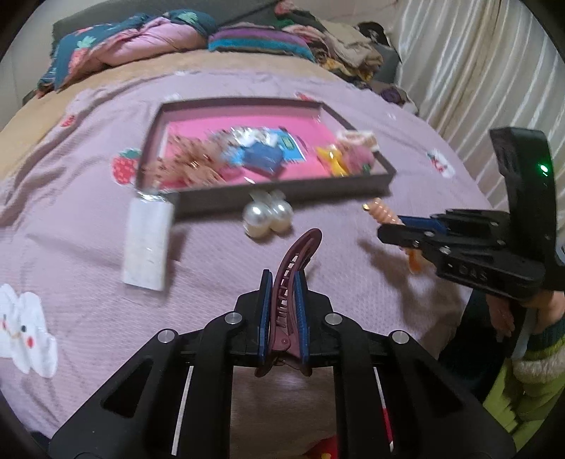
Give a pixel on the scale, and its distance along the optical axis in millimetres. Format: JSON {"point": null, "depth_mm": null}
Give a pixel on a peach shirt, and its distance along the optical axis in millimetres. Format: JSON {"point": null, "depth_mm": null}
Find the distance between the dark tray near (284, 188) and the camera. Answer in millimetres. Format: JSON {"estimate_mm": 206}
